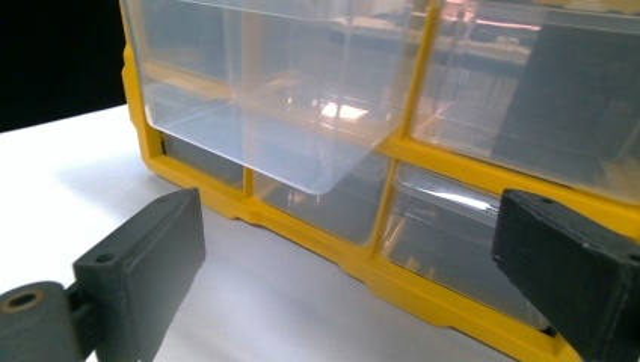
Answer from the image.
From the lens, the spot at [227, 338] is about 20.2 cm away.
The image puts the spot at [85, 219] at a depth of 28.1 cm.
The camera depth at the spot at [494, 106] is 16.6 cm.
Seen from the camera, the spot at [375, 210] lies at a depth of 22.9 cm.
